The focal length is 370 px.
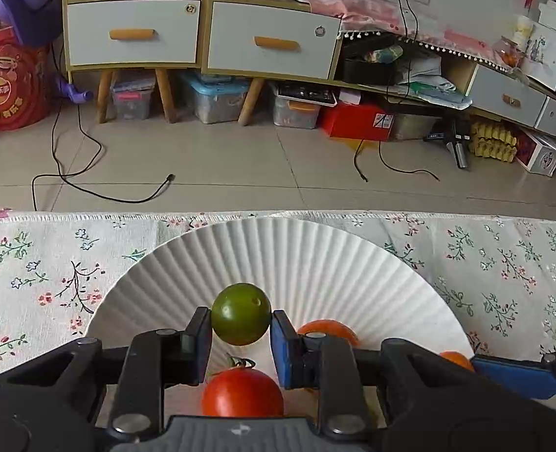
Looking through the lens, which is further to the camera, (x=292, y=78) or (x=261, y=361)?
(x=292, y=78)

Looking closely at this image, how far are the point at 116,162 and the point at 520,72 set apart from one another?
4.918 ft

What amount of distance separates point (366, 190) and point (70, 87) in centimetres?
90.7

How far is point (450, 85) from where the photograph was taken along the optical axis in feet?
3.584

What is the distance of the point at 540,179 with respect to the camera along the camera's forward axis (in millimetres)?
1387

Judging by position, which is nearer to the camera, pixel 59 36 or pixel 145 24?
pixel 145 24

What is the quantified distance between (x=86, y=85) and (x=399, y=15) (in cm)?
97.7

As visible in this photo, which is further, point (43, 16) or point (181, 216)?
point (43, 16)

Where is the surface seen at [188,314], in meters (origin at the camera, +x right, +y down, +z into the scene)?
(-0.048, 0.048, 0.191)

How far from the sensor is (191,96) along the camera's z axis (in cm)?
107.0

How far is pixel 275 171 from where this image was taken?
95.3 centimetres

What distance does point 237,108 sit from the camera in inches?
42.66

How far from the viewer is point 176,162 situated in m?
0.903

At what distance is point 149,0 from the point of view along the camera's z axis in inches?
29.72

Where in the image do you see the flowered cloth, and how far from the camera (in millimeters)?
[7,271], 207 millimeters

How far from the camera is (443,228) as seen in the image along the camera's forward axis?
0.331 m

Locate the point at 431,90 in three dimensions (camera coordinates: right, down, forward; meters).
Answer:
(0.516, -0.444, 1.074)

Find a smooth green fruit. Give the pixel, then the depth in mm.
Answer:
(241, 313), 141 mm

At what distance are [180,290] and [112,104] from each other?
3.262ft
